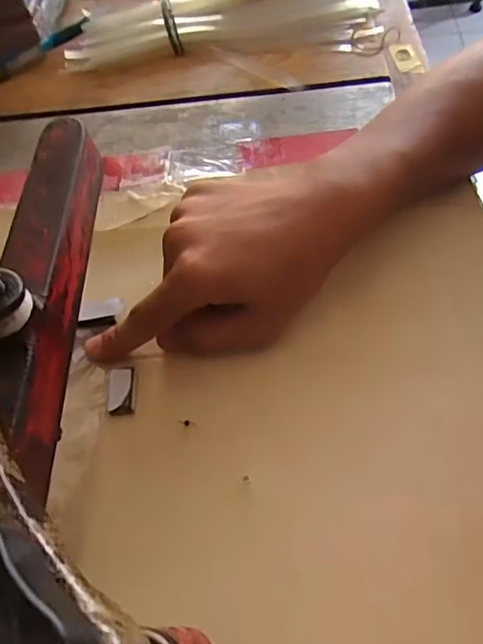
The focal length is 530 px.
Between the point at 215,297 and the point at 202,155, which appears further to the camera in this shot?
the point at 202,155

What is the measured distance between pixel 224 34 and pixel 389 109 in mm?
236

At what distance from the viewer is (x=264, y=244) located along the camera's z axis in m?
0.272

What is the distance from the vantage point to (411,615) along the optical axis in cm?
23.0

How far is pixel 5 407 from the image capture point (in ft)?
0.634

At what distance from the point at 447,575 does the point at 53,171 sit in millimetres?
270

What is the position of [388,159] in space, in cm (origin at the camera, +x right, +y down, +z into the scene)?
(8.4, -9.4, 29.5)

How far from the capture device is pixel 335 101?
41.7cm

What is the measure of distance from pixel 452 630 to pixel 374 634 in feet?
0.110

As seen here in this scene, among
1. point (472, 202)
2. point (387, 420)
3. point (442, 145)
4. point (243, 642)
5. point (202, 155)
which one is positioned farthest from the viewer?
point (202, 155)

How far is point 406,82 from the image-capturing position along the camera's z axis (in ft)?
1.404

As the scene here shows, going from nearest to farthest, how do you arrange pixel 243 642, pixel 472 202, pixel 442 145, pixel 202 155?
pixel 243 642 → pixel 442 145 → pixel 472 202 → pixel 202 155

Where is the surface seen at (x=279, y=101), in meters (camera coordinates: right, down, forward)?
(0.032, -0.183, 0.431)

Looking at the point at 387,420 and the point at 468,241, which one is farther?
the point at 468,241

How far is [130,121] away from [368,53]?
218 millimetres

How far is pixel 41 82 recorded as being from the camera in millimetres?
493

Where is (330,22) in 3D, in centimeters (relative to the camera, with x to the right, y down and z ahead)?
(8.4, -28.2, 48.4)

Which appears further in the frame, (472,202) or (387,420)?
(472,202)

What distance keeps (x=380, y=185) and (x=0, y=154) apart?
0.318m

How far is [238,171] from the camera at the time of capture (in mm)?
389

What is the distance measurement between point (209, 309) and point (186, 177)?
5.81 inches

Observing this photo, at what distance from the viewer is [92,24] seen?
1.650 ft

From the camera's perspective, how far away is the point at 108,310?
32.4 cm
